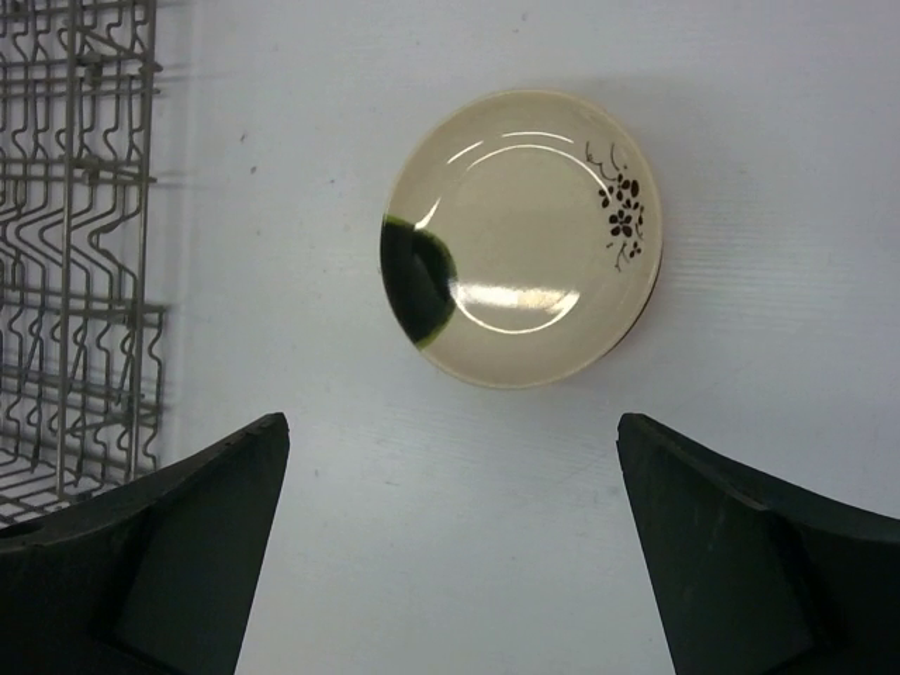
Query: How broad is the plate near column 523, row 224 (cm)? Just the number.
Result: 15.0
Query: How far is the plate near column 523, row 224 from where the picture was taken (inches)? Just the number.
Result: 12.2
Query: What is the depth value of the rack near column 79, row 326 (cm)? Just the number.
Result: 48.0
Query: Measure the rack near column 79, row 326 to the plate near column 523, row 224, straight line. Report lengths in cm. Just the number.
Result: 40.9
